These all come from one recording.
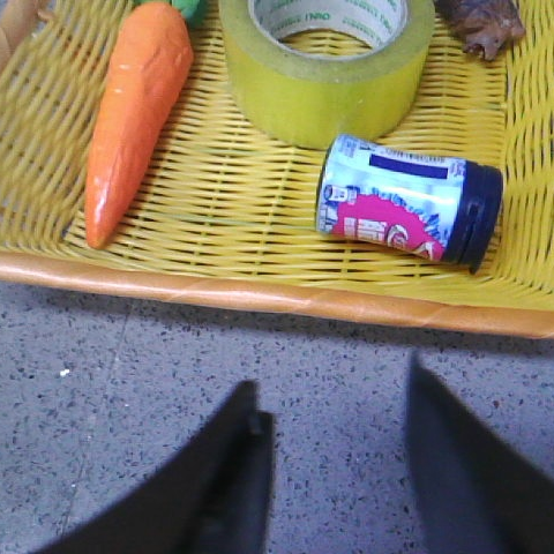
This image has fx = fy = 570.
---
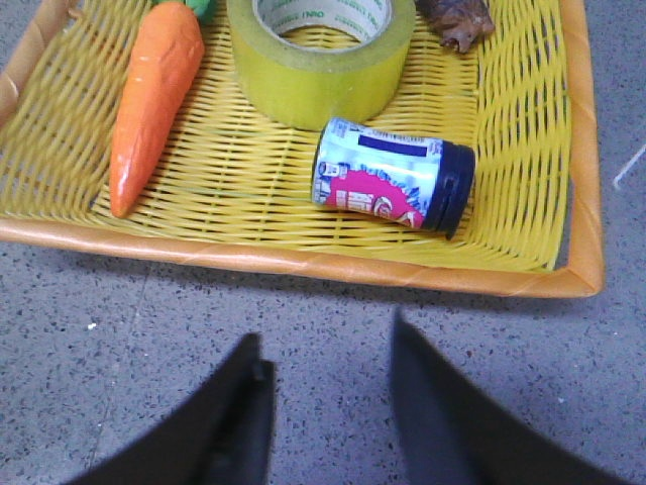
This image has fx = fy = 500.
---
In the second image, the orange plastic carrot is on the left.
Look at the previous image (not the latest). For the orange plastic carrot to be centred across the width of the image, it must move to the right.
